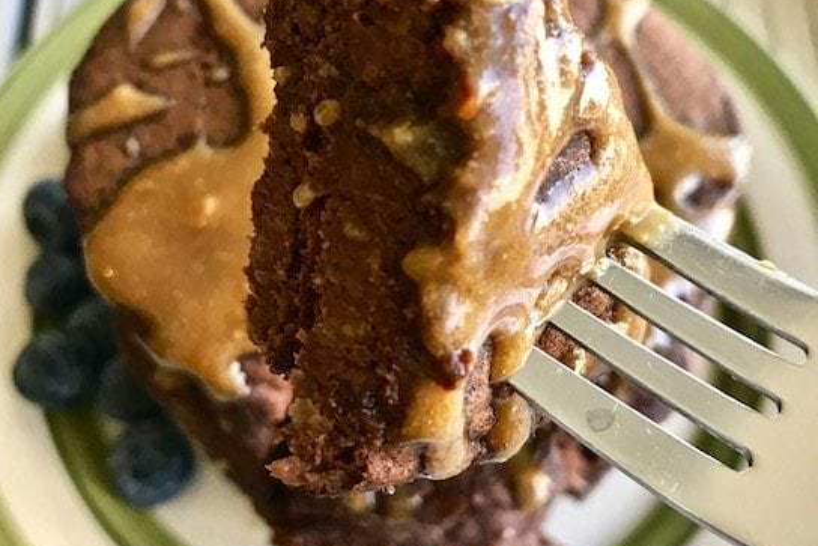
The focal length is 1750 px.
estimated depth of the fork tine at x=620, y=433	217 millimetres
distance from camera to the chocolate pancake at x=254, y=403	261 millimetres
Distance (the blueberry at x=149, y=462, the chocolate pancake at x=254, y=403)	21 millimetres
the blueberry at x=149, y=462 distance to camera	269 millimetres
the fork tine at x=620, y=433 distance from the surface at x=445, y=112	49 millimetres
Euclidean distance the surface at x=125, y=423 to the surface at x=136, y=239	32 millimetres
